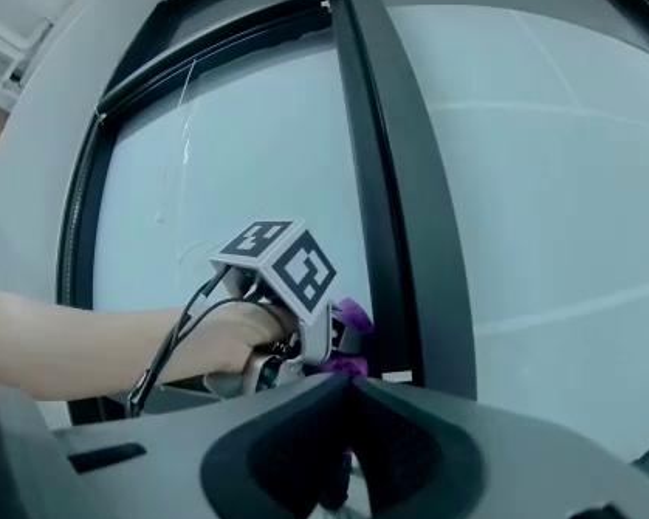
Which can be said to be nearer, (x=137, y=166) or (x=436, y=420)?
(x=436, y=420)

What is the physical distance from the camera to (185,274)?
437 millimetres

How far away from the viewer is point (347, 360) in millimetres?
252

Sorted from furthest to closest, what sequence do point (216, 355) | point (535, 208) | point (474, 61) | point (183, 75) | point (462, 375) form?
point (183, 75) > point (474, 61) > point (535, 208) > point (462, 375) > point (216, 355)

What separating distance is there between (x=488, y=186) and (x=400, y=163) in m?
0.18

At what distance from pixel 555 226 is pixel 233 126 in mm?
653

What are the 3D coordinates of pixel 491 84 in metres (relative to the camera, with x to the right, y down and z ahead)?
(0.320, -0.347, 0.328)

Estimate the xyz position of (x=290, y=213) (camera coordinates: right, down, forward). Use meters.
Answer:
(-0.059, -0.080, 0.396)

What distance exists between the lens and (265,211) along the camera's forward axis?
0.41 meters

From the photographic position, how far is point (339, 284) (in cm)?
35.5

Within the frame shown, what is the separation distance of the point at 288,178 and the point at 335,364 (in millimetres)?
317

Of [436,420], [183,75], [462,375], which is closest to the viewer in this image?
[436,420]

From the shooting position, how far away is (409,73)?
10.97 inches

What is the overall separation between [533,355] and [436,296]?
0.23 m

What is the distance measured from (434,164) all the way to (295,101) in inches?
13.60

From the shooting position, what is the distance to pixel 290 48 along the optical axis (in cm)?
47.0

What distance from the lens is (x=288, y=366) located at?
0.18 metres

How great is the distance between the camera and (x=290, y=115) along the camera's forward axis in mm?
432

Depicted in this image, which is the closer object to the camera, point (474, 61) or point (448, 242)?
point (448, 242)

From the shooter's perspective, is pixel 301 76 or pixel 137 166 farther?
pixel 137 166

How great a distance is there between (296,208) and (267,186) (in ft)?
0.26

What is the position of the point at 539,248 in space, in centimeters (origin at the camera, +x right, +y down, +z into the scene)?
(33.5, -1.8, 28.1)

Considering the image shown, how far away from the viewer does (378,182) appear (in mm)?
277
